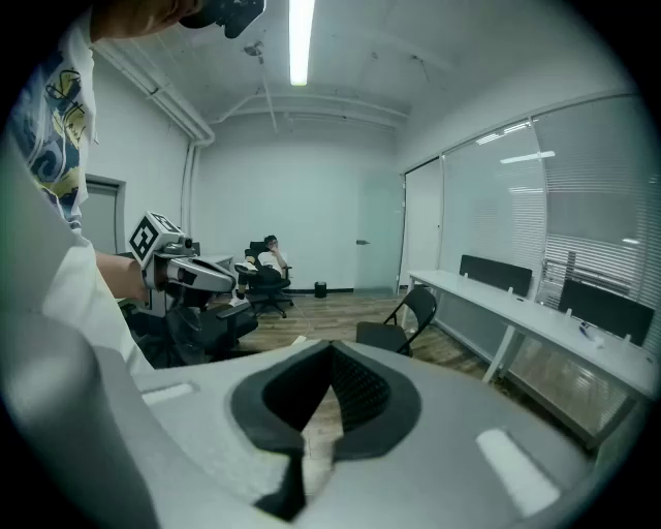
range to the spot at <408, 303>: 1.1 m
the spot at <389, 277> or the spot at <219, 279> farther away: The spot at <389, 277>
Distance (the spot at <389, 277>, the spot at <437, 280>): 1.5 m
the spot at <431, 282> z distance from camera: 1.3 m
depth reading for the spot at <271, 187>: 2.4 m
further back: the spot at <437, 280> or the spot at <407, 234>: The spot at <407, 234>
